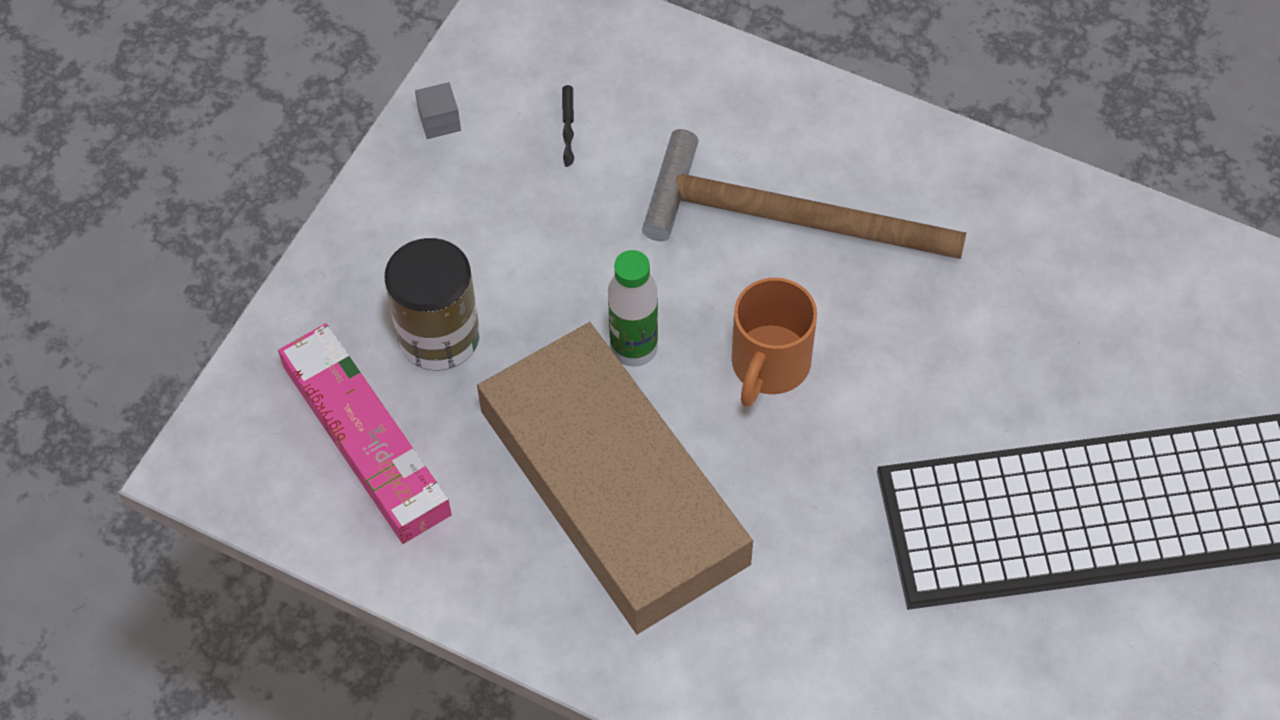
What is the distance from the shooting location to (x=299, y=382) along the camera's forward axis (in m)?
1.819

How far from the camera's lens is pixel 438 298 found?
5.803 ft

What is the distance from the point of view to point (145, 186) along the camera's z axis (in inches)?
109.14

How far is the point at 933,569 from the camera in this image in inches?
68.71

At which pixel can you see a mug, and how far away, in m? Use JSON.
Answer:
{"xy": [774, 325], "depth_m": 1.875}

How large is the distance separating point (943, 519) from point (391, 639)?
0.898 metres

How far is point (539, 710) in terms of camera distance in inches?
94.69

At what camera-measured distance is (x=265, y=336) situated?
1880 mm

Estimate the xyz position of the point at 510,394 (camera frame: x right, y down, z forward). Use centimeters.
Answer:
(-11.1, 3.0, 178.9)

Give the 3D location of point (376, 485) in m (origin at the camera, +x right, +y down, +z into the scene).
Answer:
(-0.223, 0.106, 1.767)

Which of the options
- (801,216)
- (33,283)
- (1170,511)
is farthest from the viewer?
(33,283)

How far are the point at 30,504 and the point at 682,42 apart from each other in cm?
104.9

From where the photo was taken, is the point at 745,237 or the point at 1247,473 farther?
the point at 745,237

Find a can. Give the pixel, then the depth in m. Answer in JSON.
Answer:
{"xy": [432, 303], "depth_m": 1.766}

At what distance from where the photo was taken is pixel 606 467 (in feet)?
5.754

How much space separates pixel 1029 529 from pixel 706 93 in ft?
1.769

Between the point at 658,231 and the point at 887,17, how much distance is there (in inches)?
43.32

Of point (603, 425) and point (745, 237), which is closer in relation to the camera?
point (603, 425)

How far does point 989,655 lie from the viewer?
5.649ft
